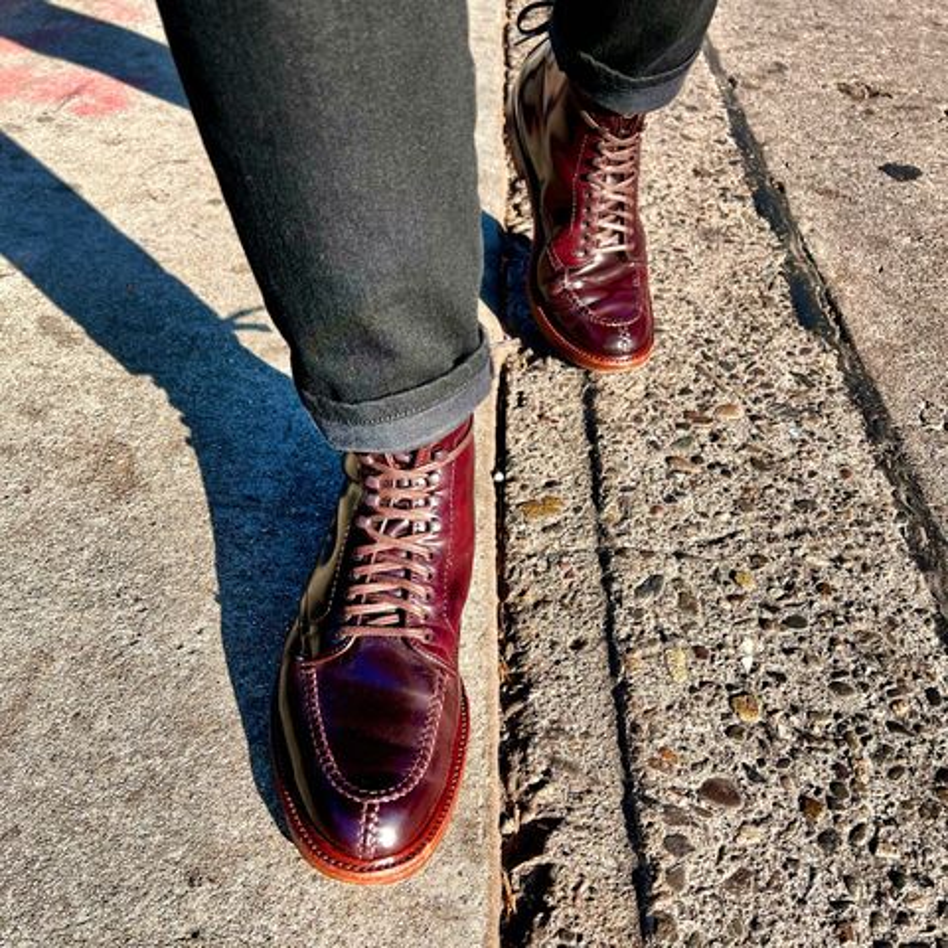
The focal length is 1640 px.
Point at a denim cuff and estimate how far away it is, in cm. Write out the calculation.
Pixel: (405, 409)
Edge pixels: (324, 435), (490, 382)
Span in pixels = √((490 - 324)² + (435 - 382)²) = 174 px
True span ≈ 17.0 cm
Depth = focal length · true span / span in pixels = 1640 · 17.0 / 174 = 160.2 cm
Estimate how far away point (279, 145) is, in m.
1.396
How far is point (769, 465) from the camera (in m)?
2.001
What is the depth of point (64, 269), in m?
2.239
